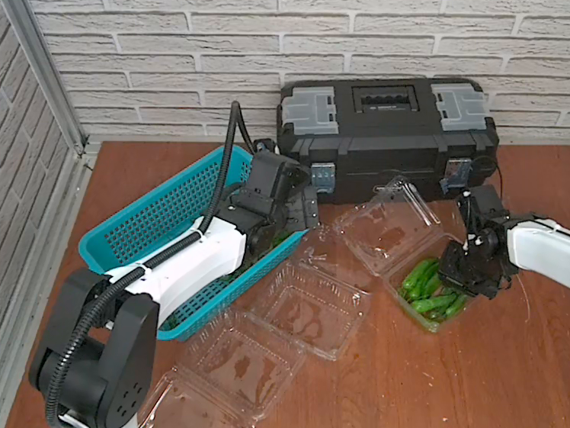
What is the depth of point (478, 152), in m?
1.003
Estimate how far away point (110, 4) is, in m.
1.021
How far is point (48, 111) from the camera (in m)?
1.158
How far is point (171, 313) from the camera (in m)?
0.560
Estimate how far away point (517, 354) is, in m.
0.929
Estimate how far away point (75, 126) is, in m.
1.215
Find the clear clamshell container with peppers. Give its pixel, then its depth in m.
(209, 404), 0.834 m
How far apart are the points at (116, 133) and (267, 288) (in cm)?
57.6
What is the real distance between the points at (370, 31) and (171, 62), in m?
0.404
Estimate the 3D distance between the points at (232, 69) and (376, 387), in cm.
67.3
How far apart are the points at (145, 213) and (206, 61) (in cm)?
33.8
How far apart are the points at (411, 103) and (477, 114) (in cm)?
12.3
